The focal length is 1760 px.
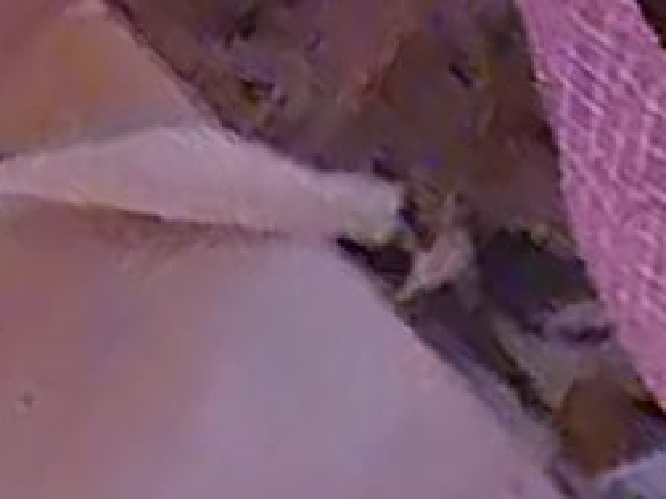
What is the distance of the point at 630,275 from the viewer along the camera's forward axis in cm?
32.1

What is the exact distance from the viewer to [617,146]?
306mm

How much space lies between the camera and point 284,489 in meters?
0.679

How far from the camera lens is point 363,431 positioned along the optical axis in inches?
27.57

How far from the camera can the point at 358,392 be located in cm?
71.4

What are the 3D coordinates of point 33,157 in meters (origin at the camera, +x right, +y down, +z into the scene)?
(-0.121, -0.038, 0.731)

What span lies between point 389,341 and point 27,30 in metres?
0.193

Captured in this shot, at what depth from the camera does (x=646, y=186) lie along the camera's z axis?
0.984 ft

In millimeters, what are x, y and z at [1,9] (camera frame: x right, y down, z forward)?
(-130, -95, 709)

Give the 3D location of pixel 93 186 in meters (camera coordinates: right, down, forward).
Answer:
(-0.098, -0.027, 0.744)

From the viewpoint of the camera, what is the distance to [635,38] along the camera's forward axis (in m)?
0.281

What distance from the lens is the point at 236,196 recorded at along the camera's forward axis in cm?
76.8

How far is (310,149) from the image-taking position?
0.781 metres

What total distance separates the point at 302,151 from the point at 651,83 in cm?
50.2

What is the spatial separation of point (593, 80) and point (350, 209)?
480mm

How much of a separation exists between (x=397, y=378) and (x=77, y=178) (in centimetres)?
15.6

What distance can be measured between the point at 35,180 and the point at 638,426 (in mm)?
264
